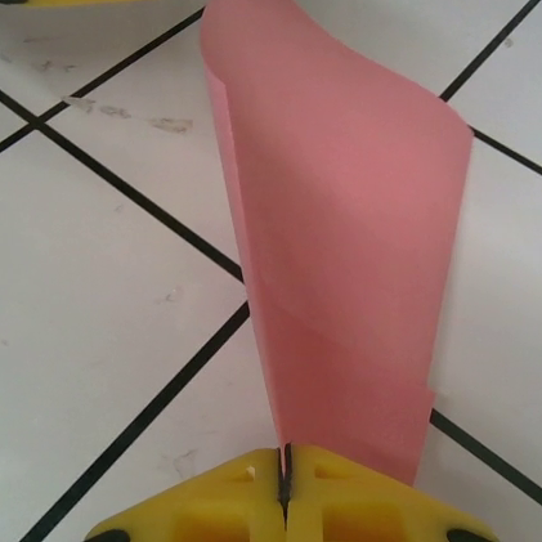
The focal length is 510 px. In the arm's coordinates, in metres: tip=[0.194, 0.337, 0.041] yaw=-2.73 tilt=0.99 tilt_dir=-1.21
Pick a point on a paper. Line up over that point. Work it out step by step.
Paper: at (346, 259)
Going straight down, the gripper lands at: (277, 502)
Error right in the image: about 0.020 m
Error up in the image: about 0.064 m
Image right, in the arm's axes = (cos(yaw), sin(yaw)) = (cos(-2.73), sin(-2.73)) = (-0.916, -0.400)
Image up, in the arm's axes = (-sin(yaw), cos(yaw)) = (0.400, -0.916)
Move = error right * image right + error up * image up = 0.020 * (-0.916, -0.400) + 0.064 * (0.400, -0.916) = (0.007, -0.067) m
New position = tip + move = (0.194, 0.337) + (0.007, -0.067) = (0.201, 0.270) m
Distance to move = sqrt(0.007^2 + (-0.067)^2) = 0.067 m
Lined up to begin with (within 0.02 m)? 0.067 >= 0.02, so no
